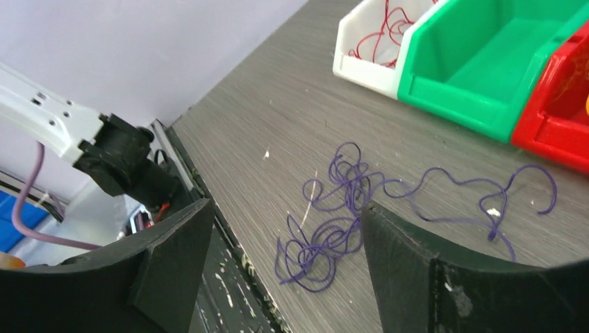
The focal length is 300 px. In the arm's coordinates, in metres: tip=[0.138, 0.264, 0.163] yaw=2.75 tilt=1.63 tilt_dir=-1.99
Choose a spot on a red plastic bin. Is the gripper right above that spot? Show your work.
Red plastic bin: at (551, 133)
Where the gripper would land: (377, 302)
Offset right in the picture ≈ 0.157 m
Offset up in the picture ≈ 0.075 m
Picture right, in the arm's axes = (cos(yaw), sin(yaw)) = (cos(2.75), sin(2.75)) = (-0.924, 0.382)
Picture up, in the arm's axes = (-sin(yaw), cos(yaw)) = (-0.382, -0.924)
Move = offset right × picture right + offset up × picture up = 0.157 × (-0.924, 0.382) + 0.075 × (-0.382, -0.924) = (-0.174, -0.009) m
Target = tip + move = (0.138, 0.264) + (-0.174, -0.009) = (-0.036, 0.255) m
Length of the move = √((-0.174)² + (-0.009)²) = 0.174 m
Lined up (within 0.02 m)? 0.174 ≥ 0.02, so no
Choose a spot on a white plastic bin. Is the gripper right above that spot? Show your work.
White plastic bin: at (377, 76)
Where the gripper would land: (377, 302)
Offset right in the picture ≈ 0.064 m
Offset up in the picture ≈ 0.229 m
Picture right, in the arm's axes = (cos(yaw), sin(yaw)) = (cos(2.75), sin(2.75)) = (-0.924, 0.382)
Picture up, in the arm's axes = (-sin(yaw), cos(yaw)) = (-0.382, -0.924)
Move = offset right × picture right + offset up × picture up = 0.064 × (-0.924, 0.382) + 0.229 × (-0.382, -0.924) = (-0.147, -0.187) m
Target = tip + move = (0.138, 0.264) + (-0.147, -0.187) = (-0.009, 0.077) m
Length of the move = √((-0.147)² + (-0.187)²) = 0.238 m
Lined up (within 0.02 m)? 0.238 ≥ 0.02, so no
